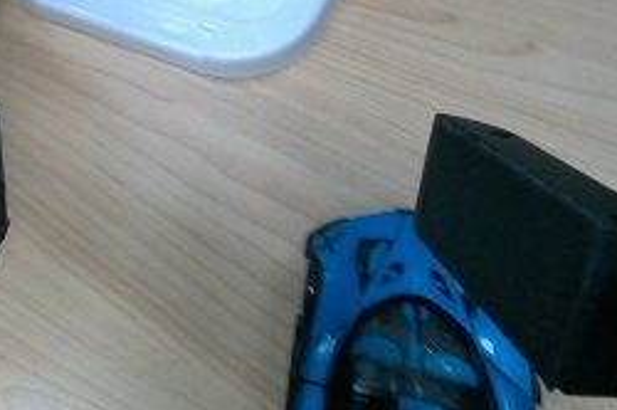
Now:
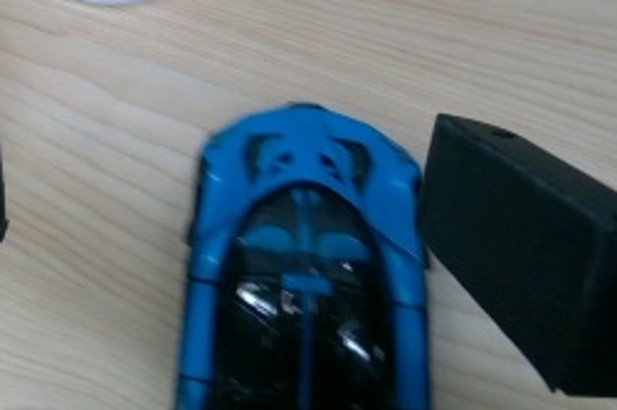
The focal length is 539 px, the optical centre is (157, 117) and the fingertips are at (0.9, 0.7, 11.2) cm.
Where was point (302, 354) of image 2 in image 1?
out of view
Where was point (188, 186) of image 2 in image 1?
[294, 275]
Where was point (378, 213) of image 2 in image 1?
[488, 338]
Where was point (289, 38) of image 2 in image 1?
[396, 132]
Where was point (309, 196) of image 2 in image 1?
[420, 312]
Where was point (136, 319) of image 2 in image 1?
[236, 400]
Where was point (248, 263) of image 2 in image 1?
[356, 371]
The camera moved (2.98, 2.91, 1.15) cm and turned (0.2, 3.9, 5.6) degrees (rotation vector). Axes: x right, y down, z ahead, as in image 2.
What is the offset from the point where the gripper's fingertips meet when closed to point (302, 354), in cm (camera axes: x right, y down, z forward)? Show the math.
Same point in image 1: out of view, so can't triangulate
Estimated depth ~ 13.3 cm
Right of the camera = (x - centre x) * depth / focal length = (302 - 157) * 13.3 / 539 = 3.6 cm
Down from the camera = (y - centre y) * depth / focal length = (354 - 117) * 13.3 / 539 = 5.8 cm
From the fingertips = (right, down, depth) - fingertips = (3.6, 5.8, 13.3) - (0.9, 0.7, 11.2) = (2.7, 5.1, 2.1) cm
Is that point where the fingertips would close? no
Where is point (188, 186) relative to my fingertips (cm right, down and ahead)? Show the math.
Same point in image 1: (294, 275)
Lens distortion: small
Without the rotation = (294, 275) rotated by (-0.2, -3.9, -5.6) degrees = (270, 262)
Shift in x = 270 - 188 = 82 px
Pixels from centre = 270 - 157 = 113 px
Depth = (focal length * move right - pixels from centre * move ahead) / shift = (539 * 2.98 - 113 * 1.15) / 82 = (1606.22 - 129.95) / 82 = 1476.27 / 82 = 18.0 cm
Right of the camera = (x - centre x) * depth / focal length = (188 - 157) * 18.0 / 539 = 1.0 cm
Down from the camera = (y - centre y) * depth / focal length = (186 - 117) * 18.0 / 539 = 2.3 cm
From the fingertips = (right, down, depth) - fingertips = (1.0, 2.3, 18.0) - (0.9, 0.7, 11.2) = (0.1, 1.6, 6.8) cm
Is that point where the fingertips would close? no
